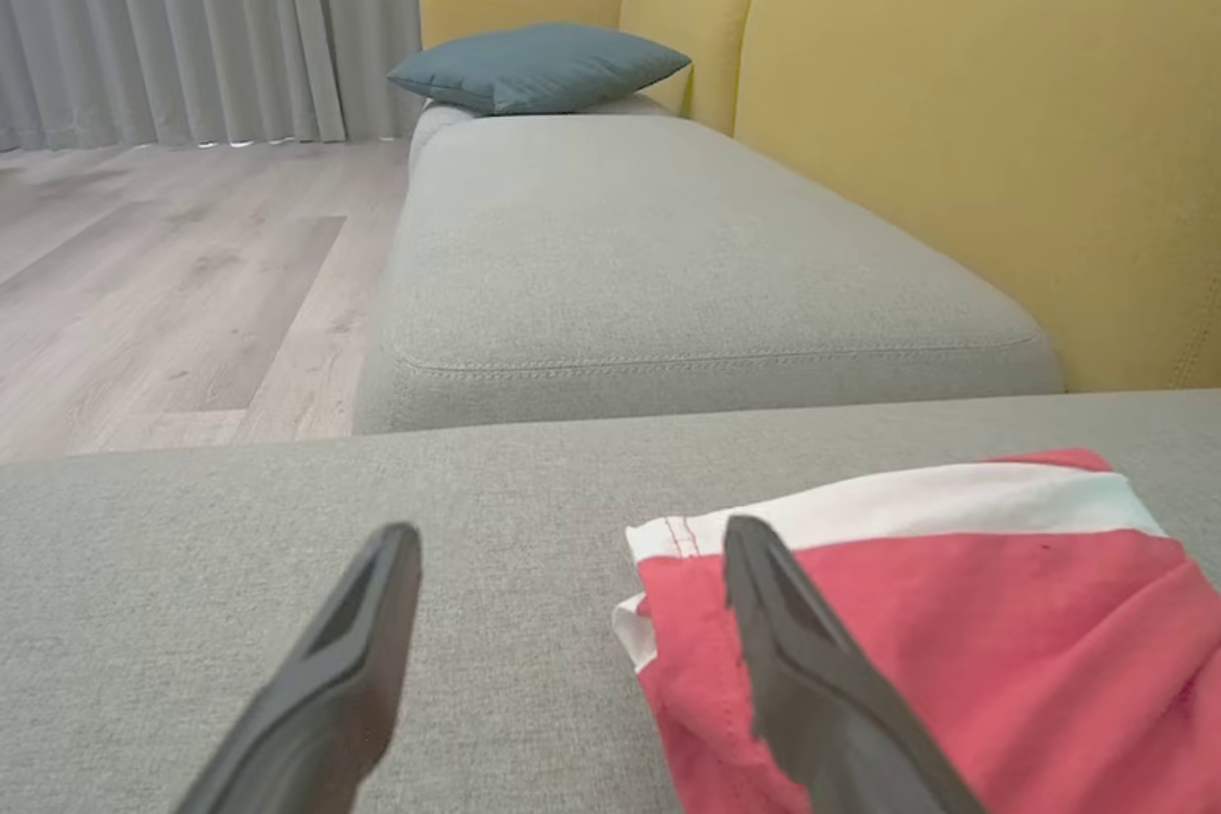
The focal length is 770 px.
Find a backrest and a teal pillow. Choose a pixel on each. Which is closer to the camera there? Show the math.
Backrest: at (1194, 90), depth ≈ 52.0 cm
Teal pillow: at (557, 67), depth ≈ 150.5 cm
Comparison: 52.0 < 150.5
Answer: backrest
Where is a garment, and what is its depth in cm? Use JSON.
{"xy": [1160, 753], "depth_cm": 15.7}
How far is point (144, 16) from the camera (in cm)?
307.9
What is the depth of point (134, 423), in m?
1.17
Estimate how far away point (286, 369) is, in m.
1.33
